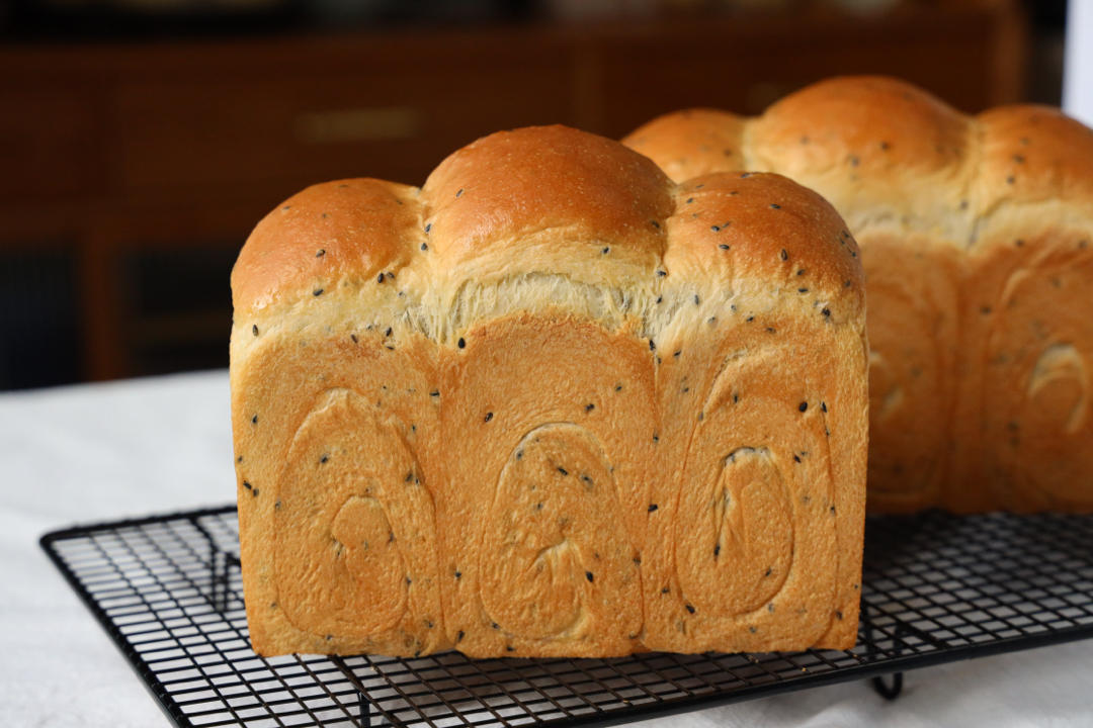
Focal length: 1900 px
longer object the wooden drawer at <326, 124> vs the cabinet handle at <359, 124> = the wooden drawer
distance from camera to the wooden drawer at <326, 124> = 2.04 meters
